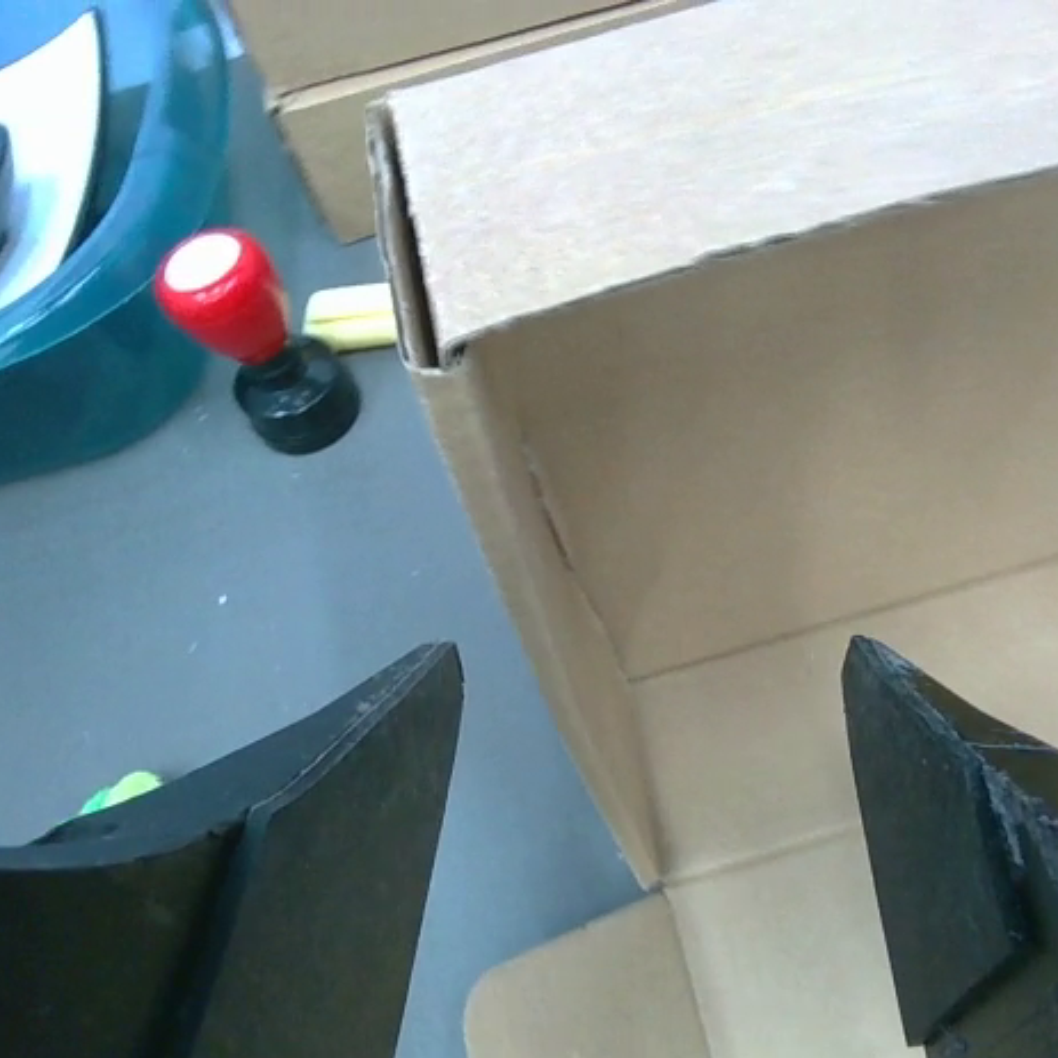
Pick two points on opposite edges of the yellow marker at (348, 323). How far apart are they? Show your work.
Physical size ≈ 2.4 cm
Edge pixels: (344, 286), (351, 347)
Size in pixels = √((351 - 344)² + (347 - 286)²) = 61 px
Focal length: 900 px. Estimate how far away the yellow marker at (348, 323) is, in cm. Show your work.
Depth = focal length × physical size / size in pixels = 900 × 2.4 / 61 = 35.4 cm
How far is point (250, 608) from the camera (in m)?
0.299
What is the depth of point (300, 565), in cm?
30.5
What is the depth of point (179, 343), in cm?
33.3
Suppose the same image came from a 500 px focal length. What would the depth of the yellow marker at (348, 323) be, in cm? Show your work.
Depth = focal length × physical size / size in pixels = 500 × 2.4 / 61 = 19.7 cm
